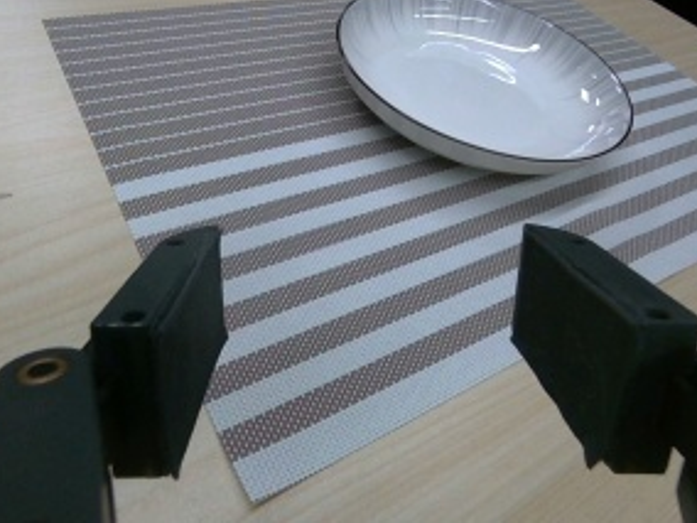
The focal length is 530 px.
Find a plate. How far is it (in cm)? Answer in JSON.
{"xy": [469, 74], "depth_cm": 35.7}
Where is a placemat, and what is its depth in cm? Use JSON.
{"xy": [371, 229], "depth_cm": 25.3}
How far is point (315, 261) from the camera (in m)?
0.23
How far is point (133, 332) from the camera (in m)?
0.07
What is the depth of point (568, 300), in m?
0.09
